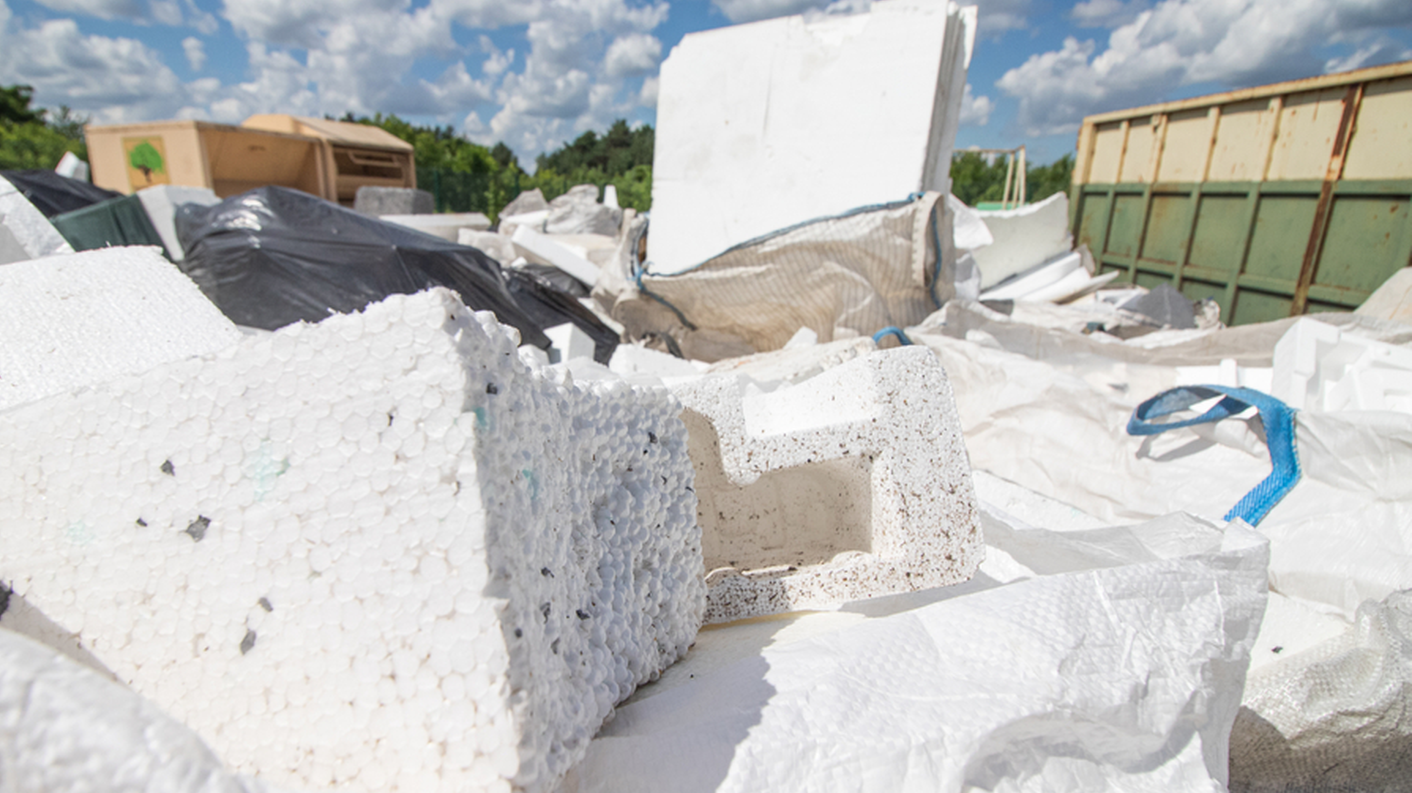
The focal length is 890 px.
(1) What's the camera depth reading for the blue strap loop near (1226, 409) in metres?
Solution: 1.39
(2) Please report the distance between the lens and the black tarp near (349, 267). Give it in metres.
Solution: 1.84
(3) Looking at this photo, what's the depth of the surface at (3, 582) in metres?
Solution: 0.69
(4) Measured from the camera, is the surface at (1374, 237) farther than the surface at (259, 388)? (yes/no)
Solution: yes
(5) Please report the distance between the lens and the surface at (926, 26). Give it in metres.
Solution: 2.32
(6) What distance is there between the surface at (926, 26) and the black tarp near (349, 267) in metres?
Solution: 1.62
